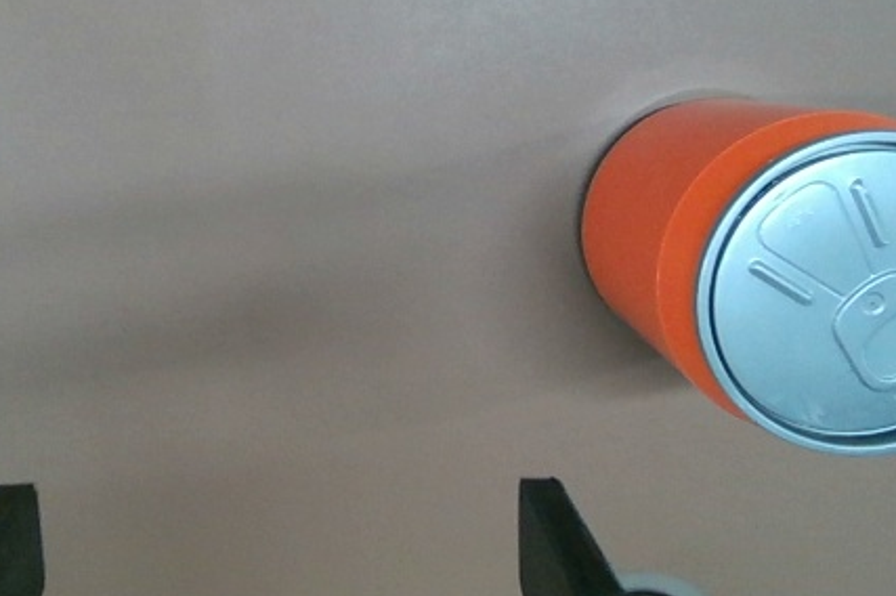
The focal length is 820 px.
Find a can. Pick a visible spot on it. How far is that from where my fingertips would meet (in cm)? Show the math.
Where the fingertips would meet: at (281, 492), depth ≈ 16.4 cm
Can: at (802, 254), depth ≈ 40.0 cm
Forward = object depth - fingertip depth = 40.0 - 16.4 = 23.6 cm
Right of the fingertips ≈ 24.3 cm
Down from the fingertips ≈ -3.1 cm
Total distance = √(forward² + right² + down²) = √(23.6² + 24.3² + (-3.1)²) = 34.0 cm
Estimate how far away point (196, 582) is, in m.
0.668
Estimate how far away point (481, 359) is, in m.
0.625
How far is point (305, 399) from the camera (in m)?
0.638
